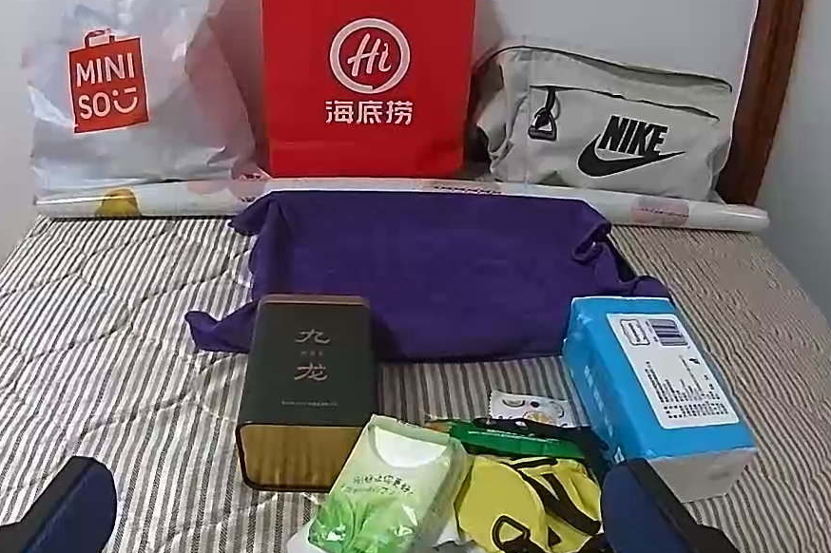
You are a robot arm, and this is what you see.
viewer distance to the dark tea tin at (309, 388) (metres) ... 0.327
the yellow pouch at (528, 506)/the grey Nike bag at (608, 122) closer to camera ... yellow pouch
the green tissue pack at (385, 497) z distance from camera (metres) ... 0.259
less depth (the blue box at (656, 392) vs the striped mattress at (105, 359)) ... blue box
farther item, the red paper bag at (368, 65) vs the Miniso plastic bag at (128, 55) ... red paper bag
